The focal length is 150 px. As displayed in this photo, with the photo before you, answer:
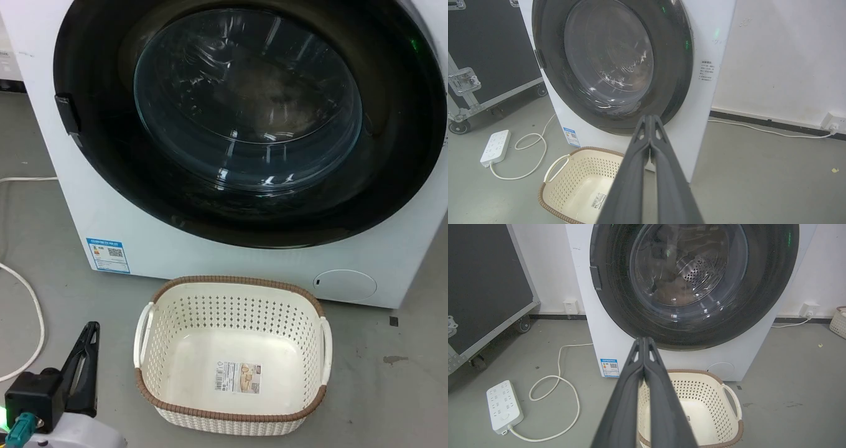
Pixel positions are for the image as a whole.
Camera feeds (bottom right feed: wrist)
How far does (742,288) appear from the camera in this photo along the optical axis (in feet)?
1.30

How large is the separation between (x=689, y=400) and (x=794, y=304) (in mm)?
1058

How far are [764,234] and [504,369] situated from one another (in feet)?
3.91

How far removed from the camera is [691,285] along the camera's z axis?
465mm

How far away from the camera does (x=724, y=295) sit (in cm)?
44.5

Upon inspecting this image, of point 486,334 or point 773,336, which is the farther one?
point 773,336

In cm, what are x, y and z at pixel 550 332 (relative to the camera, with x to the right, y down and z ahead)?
(-67.3, -0.2, 105.3)

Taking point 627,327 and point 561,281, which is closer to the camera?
point 627,327

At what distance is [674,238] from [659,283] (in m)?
0.13

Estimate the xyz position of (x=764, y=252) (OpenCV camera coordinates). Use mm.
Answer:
(274, -187, 341)

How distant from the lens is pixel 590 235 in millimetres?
369

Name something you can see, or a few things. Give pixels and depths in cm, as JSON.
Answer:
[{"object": "black case", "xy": [485, 286], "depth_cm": 70.9}, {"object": "holed steel drum", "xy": [697, 271], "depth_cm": 44.0}]

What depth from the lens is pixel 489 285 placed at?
72.9cm

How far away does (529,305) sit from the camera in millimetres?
1021

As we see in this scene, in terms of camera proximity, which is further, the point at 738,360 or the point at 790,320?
the point at 790,320

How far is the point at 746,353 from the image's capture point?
560 millimetres

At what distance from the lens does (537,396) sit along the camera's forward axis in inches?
25.28

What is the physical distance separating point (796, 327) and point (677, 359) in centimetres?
104.4
